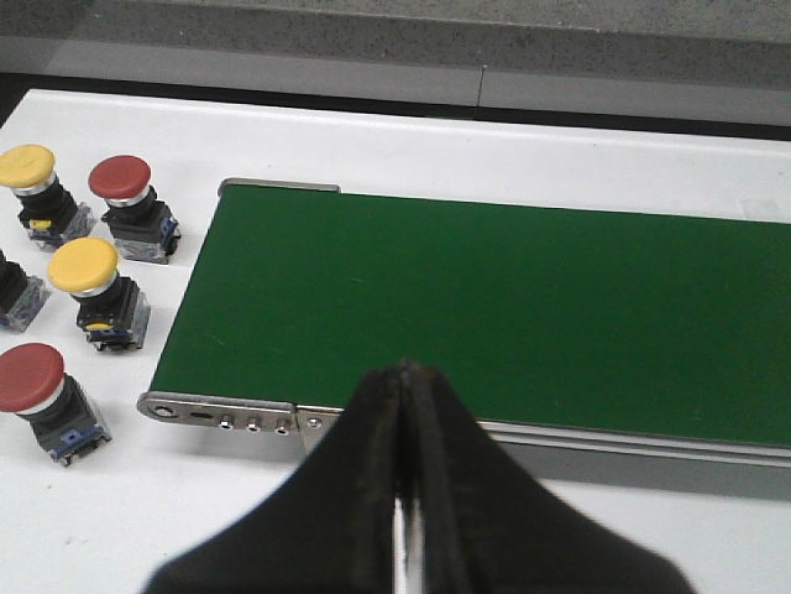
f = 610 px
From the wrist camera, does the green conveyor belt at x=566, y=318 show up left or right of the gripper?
Right.
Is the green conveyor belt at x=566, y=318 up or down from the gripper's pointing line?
Down.
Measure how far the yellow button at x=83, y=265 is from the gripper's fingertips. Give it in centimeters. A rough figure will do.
Approx. 29 cm.
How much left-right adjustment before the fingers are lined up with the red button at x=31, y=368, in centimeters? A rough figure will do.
Left 18 cm.
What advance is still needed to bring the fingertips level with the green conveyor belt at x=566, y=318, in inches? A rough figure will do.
Approx. 8 in.
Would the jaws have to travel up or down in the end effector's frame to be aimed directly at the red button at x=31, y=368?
Down.
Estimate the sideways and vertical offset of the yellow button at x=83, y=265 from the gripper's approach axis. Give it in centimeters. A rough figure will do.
Left 17 cm and down 5 cm.
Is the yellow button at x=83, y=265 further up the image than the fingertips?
Yes.
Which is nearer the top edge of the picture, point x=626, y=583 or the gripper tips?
The gripper tips.
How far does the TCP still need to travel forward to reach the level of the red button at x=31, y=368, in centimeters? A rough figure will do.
Approx. 18 cm.
